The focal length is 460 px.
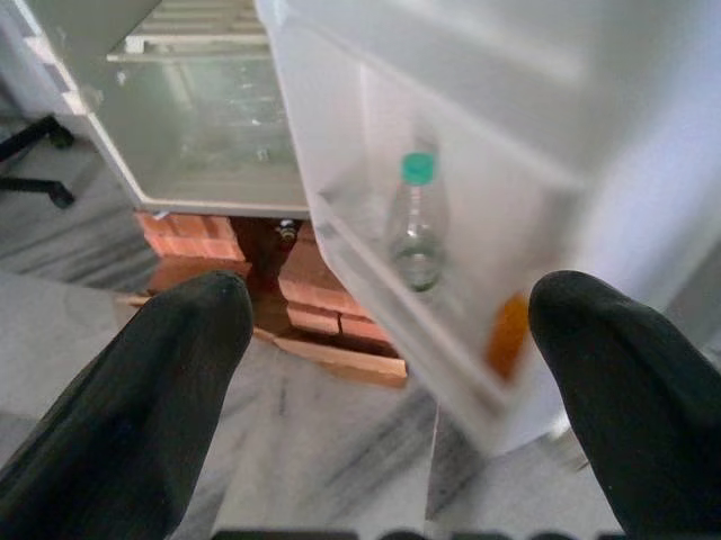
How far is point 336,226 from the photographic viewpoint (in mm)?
514

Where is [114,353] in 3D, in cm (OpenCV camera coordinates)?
(-3.5, 1.2, 6.5)

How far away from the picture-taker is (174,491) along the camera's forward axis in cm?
6.8

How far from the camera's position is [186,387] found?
69 mm

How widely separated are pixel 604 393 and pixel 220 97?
759mm

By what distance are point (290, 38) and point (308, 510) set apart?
646mm

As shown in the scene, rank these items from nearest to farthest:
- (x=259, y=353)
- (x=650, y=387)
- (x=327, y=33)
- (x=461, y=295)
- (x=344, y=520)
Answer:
(x=650, y=387) < (x=327, y=33) < (x=461, y=295) < (x=344, y=520) < (x=259, y=353)

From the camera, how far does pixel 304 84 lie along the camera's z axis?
0.414 meters

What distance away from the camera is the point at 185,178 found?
82.0 centimetres

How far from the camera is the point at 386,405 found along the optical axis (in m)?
0.780

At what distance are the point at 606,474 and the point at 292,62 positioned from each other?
0.394 m

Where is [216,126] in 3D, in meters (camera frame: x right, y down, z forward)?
(-0.246, -0.240, 0.774)

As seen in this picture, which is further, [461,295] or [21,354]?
[21,354]

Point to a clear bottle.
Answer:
(415, 225)

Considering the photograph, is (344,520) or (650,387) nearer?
(650,387)

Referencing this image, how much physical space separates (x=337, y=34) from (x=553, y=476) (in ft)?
2.196

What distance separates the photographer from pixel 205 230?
0.852m

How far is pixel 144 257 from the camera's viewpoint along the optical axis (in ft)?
3.403
